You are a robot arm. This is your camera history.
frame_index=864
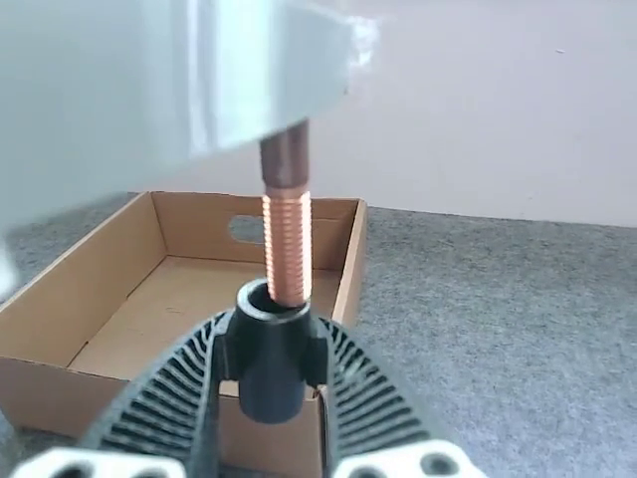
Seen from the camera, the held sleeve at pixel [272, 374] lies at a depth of 4.4 inches.
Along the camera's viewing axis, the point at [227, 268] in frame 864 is 15.8 inches out.
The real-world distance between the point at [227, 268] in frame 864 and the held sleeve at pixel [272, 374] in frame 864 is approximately 11.8 inches.
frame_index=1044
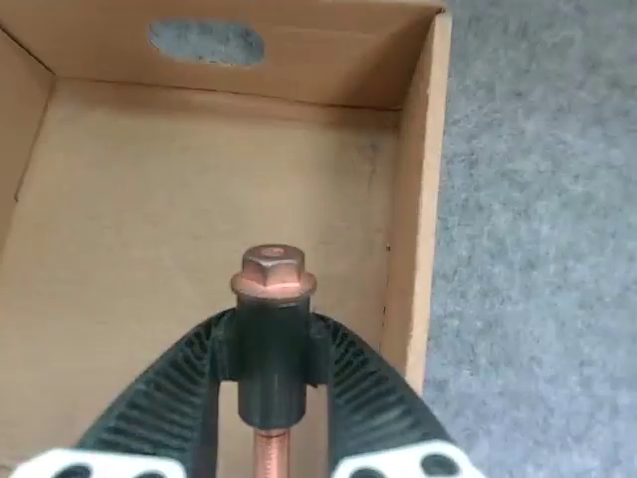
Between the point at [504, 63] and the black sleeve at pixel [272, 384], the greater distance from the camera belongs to the point at [504, 63].
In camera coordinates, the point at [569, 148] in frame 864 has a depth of 16.0 inches.
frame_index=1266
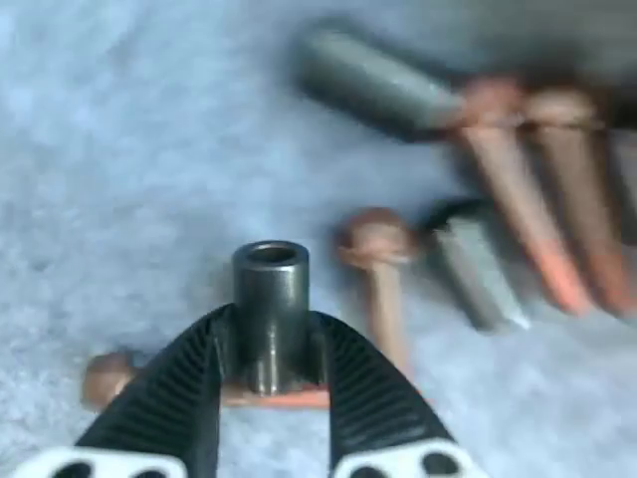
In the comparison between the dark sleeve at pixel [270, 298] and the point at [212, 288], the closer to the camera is the dark sleeve at pixel [270, 298].
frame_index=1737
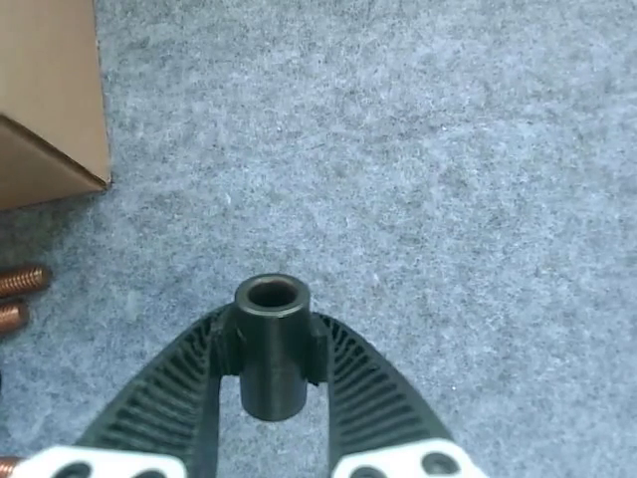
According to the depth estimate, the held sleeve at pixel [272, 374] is 4.5 inches from the camera.
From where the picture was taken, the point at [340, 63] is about 7.5 inches away.
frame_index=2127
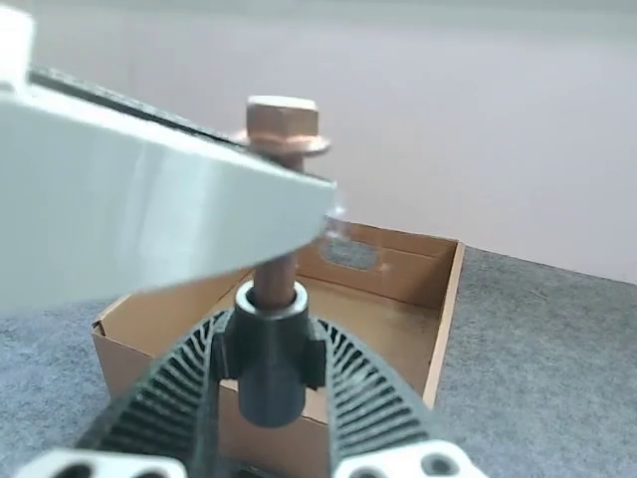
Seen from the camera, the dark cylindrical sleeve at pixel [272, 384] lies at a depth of 4.4 inches.
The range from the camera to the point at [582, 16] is 13.8 inches.
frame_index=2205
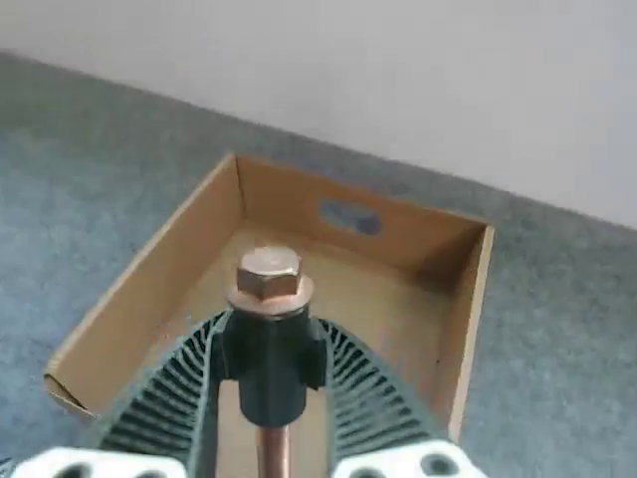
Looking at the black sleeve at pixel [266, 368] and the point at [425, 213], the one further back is the point at [425, 213].
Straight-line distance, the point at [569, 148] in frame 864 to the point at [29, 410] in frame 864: 17.8 inches.
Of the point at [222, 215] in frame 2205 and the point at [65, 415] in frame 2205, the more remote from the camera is the point at [222, 215] in frame 2205.
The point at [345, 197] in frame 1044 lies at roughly 8.5 inches from the camera.
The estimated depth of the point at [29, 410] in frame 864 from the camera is 10.0 inches.
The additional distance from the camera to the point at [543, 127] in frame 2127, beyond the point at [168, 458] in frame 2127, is 12.8 inches.
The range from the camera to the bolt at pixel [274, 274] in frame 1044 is 4.2 inches.
